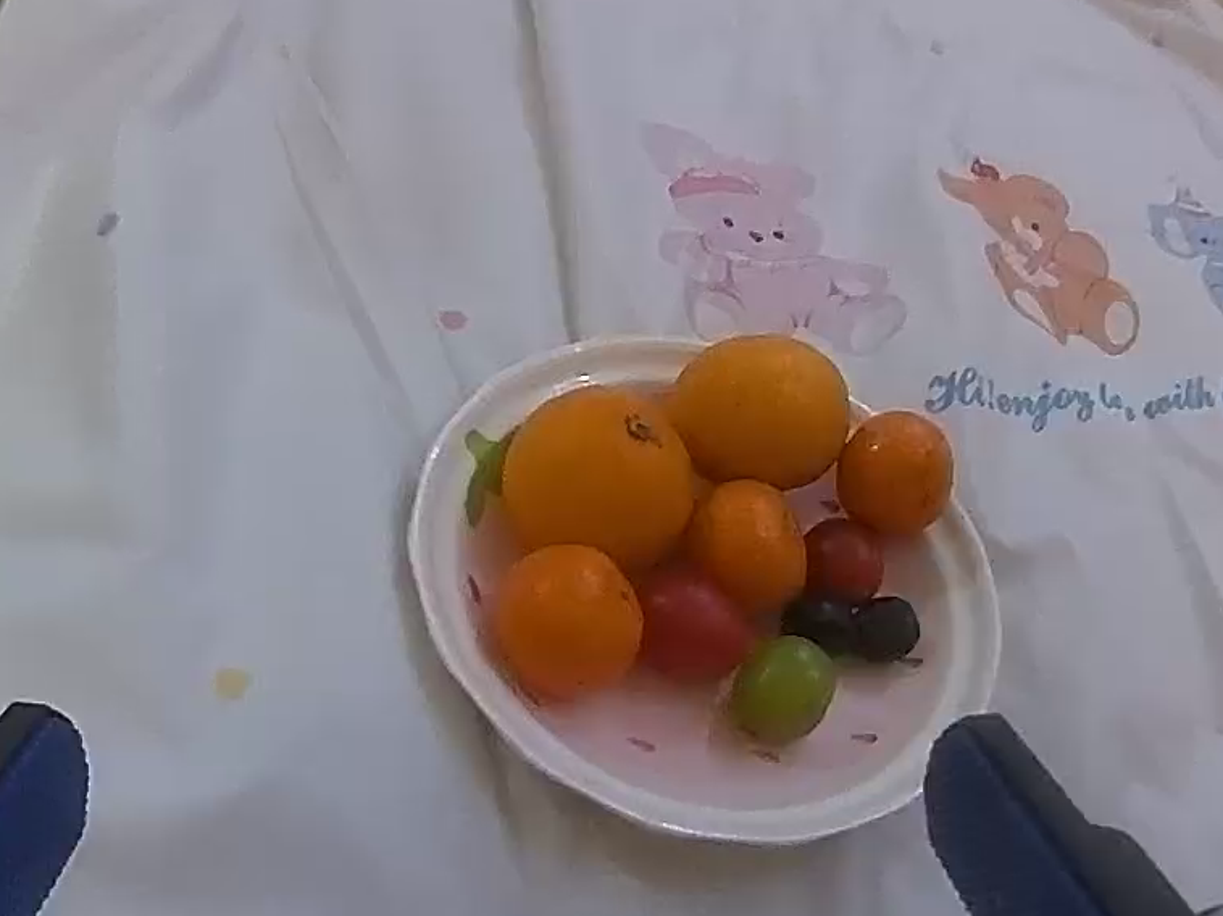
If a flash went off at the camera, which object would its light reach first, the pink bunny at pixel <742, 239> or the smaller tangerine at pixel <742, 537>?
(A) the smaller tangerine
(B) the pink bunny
A
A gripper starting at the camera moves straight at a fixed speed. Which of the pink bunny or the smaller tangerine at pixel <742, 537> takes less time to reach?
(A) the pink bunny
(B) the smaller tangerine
B
